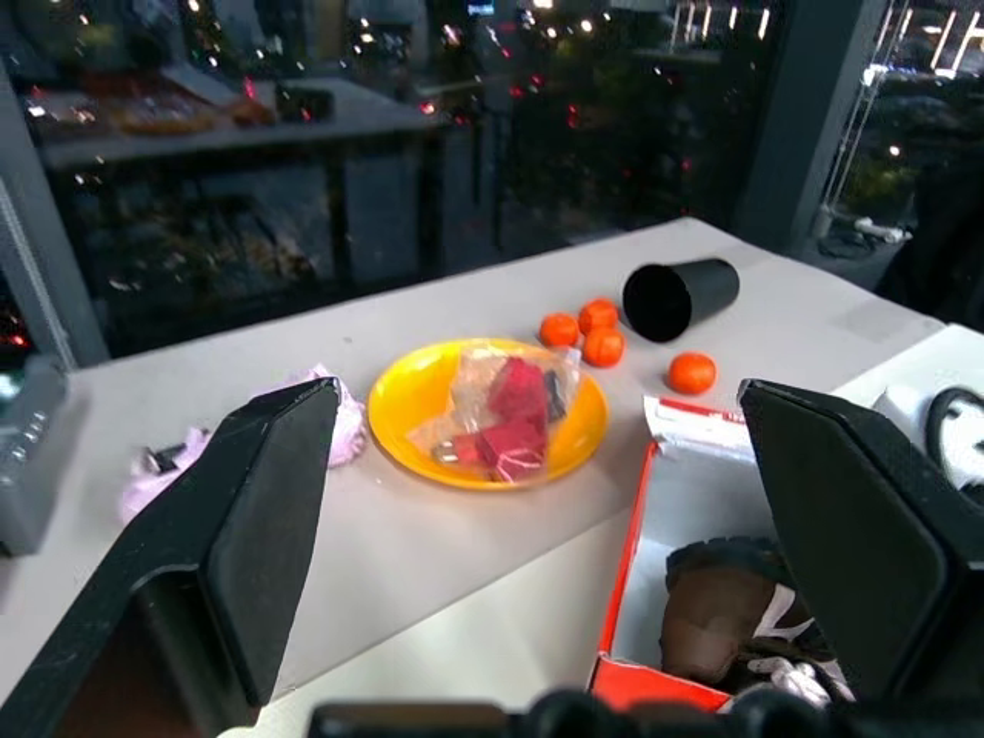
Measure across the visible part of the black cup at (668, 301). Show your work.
True size: about 12.1 cm
Edge pixels: (623, 306), (737, 295)
Size in pixels = sqrt((737 - 623)^2 + (306 - 295)^2) = 115 px
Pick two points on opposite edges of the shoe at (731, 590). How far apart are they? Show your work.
True size: about 5.7 cm
Edge pixels: (721, 539), (747, 661)
Size in pixels = sqrt((747 - 721)^2 + (661 - 539)^2) = 125 px
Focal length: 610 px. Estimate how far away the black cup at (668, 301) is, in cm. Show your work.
Distance from the camera = focal length * true size / size in pixels = 610 * 12.1 / 115 = 64.2 cm
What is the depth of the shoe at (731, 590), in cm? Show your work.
Distance from the camera = focal length * true size / size in pixels = 610 * 5.7 / 125 = 27.8 cm
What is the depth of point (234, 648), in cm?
6.5
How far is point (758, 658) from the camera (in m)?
0.276
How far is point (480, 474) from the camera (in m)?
0.438
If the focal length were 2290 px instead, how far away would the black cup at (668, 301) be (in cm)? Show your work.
Distance from the camera = focal length * true size / size in pixels = 2290 * 12.1 / 115 = 240.9 cm
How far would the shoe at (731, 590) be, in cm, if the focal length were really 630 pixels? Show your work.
Distance from the camera = focal length * true size / size in pixels = 630 * 5.7 / 125 = 28.7 cm
